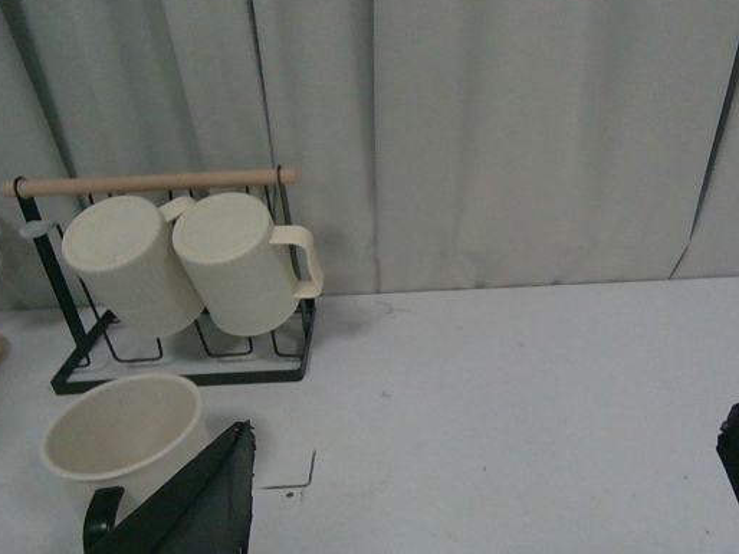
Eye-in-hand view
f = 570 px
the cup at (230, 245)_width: 9.6 cm
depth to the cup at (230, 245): 42.7 cm
